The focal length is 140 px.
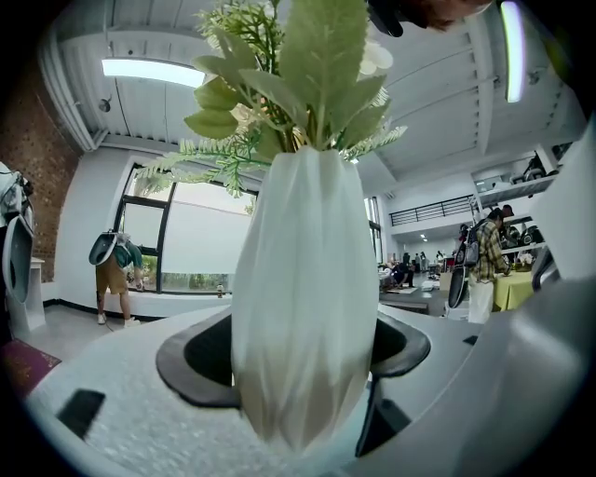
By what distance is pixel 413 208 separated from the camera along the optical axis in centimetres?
653.9

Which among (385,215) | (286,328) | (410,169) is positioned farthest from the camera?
(385,215)

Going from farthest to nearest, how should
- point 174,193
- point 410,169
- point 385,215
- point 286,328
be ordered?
point 385,215 → point 410,169 → point 174,193 → point 286,328

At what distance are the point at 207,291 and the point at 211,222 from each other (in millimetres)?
1305

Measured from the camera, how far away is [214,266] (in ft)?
7.84

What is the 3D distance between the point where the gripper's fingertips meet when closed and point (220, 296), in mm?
2649

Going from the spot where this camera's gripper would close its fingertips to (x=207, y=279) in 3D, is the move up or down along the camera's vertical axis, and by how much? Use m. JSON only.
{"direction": "down", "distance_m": 0.733}

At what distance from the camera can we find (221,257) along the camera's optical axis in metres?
2.49

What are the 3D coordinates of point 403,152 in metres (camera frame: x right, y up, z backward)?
(1.898, 1.545, -1.970)

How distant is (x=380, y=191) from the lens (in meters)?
3.08

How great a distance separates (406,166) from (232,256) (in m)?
4.02

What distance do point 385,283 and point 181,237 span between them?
4.80 m

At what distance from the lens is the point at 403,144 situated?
1803mm

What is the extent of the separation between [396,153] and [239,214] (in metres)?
3.30

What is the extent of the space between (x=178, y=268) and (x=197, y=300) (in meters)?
0.69

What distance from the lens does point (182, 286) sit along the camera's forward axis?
6.490 feet

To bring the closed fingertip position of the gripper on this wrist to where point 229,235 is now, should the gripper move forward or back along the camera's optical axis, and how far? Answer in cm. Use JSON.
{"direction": "forward", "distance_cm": 252.8}

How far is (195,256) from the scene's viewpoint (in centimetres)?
218.5

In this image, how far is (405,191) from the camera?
22.369 ft

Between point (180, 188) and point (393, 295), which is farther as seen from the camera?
point (393, 295)

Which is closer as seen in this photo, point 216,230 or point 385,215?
point 216,230

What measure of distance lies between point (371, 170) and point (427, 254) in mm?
7886

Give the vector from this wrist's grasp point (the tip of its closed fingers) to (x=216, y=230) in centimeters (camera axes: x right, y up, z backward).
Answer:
(-159.7, 18.5, -237.8)

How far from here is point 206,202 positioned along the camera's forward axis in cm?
241.5

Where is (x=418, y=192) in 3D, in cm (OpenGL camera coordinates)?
(665.1, 250.8, -623.9)

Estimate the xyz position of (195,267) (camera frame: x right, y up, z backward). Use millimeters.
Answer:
(-1858, -546, -2159)
